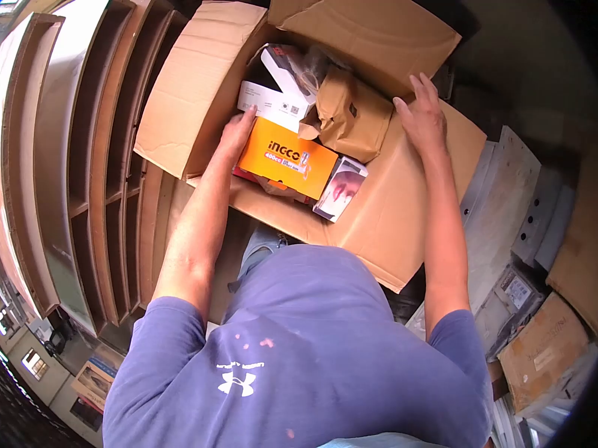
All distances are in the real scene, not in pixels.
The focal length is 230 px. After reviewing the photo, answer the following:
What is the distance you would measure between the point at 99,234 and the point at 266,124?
58.9 centimetres

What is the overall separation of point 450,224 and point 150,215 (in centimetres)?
88.0

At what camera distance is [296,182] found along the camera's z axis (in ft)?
1.755

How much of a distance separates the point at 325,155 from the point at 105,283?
0.853 meters

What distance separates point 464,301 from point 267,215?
1.406 feet

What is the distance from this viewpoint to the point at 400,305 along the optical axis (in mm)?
1056

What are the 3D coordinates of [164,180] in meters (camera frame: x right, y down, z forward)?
(-0.464, -0.154, 0.692)

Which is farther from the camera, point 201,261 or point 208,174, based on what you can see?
point 208,174

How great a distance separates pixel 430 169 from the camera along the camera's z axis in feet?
1.116

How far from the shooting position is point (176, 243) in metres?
0.305

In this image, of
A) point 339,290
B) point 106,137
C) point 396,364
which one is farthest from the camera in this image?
point 106,137

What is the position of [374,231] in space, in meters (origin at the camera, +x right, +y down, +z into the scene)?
(0.162, 0.017, 0.476)

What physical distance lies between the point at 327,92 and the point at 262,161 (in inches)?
9.19

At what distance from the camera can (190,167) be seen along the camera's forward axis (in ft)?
1.517

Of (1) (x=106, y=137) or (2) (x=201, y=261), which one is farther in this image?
(1) (x=106, y=137)

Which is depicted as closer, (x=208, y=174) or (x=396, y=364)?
(x=396, y=364)

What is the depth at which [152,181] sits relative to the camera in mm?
660

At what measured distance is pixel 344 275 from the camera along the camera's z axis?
33.1 cm

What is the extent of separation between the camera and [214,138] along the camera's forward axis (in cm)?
48.7

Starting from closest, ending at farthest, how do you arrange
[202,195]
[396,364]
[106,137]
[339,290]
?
[396,364] < [339,290] < [202,195] < [106,137]

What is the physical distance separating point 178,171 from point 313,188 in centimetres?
31.9

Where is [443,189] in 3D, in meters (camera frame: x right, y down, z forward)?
(0.245, -0.058, 0.330)

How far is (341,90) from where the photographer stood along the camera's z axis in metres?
0.485
